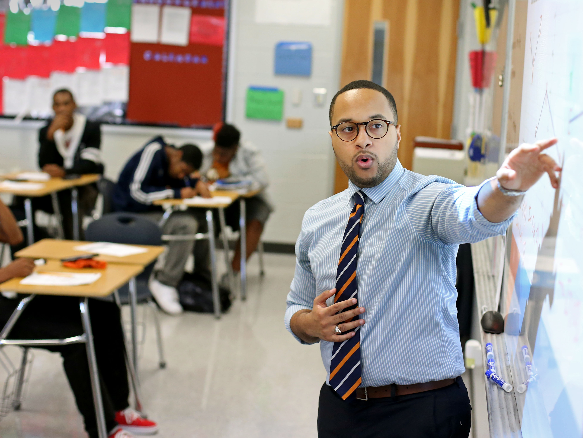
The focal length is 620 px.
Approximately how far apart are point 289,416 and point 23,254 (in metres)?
1.31

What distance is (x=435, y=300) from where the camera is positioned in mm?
1101

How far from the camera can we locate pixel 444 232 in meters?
1.02

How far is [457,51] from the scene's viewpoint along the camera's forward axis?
5152mm

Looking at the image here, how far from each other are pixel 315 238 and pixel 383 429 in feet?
1.26

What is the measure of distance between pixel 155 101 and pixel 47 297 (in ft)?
10.8

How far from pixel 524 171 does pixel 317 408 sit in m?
2.15

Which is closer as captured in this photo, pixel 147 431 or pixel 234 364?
pixel 147 431

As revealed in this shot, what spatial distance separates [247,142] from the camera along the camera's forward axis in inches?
183

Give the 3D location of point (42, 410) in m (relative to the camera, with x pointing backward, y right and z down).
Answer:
(-2.61, -1.05, 0.80)

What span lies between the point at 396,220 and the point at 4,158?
5.34m

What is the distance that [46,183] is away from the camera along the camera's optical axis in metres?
4.39

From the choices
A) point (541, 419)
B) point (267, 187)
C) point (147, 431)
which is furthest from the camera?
point (267, 187)

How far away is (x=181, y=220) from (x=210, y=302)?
56cm

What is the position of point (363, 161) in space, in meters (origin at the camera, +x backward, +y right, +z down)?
(-1.12, 0.13, -0.10)

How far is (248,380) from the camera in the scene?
3027mm

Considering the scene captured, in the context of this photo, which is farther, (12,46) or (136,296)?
(12,46)

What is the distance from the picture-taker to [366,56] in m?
5.25

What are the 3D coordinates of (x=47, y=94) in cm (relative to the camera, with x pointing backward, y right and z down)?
(-552, -217, -110)

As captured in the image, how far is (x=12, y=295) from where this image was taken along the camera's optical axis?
2779mm

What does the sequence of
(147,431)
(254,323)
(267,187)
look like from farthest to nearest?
(267,187)
(254,323)
(147,431)

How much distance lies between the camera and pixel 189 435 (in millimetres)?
2488
